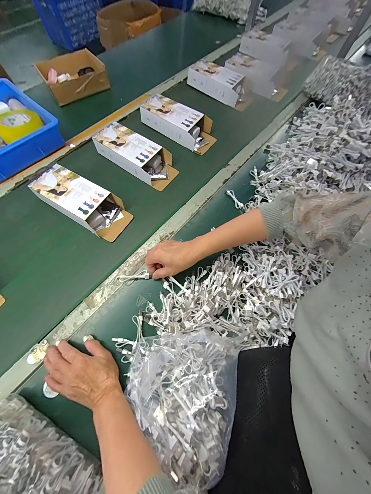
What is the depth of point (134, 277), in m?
0.410
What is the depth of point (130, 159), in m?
0.524
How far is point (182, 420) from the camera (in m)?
0.275
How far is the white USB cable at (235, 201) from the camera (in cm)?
51.6
